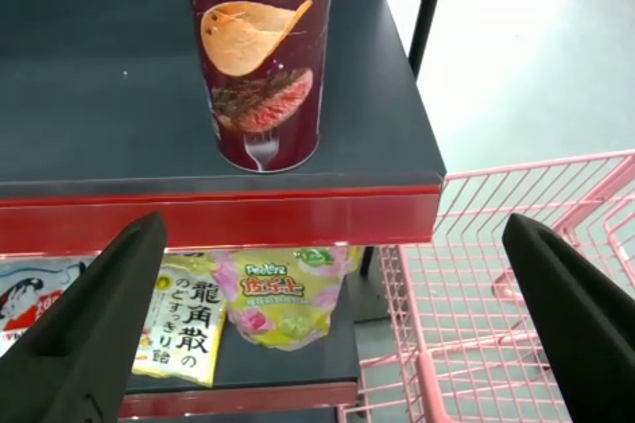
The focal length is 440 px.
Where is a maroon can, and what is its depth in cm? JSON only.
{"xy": [263, 38], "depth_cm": 19.6}
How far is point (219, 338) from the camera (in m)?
0.644
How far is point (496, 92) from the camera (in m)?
1.911
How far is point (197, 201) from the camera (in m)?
0.261
